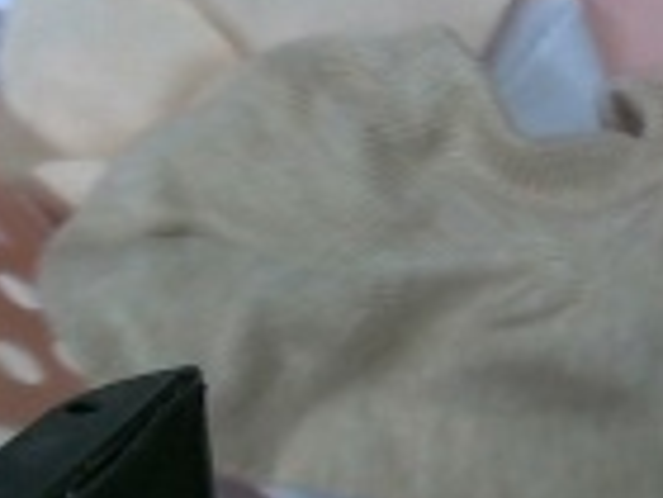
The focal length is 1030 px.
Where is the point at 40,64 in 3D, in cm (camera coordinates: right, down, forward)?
(-4.6, -3.0, 18.8)

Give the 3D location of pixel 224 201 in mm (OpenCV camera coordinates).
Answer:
(-13, -6, 147)

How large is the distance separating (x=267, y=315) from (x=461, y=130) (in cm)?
4.0

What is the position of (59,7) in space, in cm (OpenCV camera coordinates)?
(-4.3, -3.9, 19.0)

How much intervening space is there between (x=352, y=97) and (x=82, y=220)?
0.130ft

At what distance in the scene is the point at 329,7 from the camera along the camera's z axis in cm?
17.4

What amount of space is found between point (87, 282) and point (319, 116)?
38mm

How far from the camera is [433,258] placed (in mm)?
145

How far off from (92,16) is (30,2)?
1.3 centimetres

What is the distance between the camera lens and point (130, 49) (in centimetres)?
18.4

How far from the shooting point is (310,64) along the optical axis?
156mm

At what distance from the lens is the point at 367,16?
0.17 metres

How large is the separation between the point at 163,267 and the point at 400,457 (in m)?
0.04

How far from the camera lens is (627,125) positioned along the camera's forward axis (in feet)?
0.54

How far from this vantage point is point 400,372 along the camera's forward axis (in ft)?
0.48

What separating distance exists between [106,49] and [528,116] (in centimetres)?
7.0

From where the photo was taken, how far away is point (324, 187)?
0.15m

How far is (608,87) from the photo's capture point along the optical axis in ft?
0.55
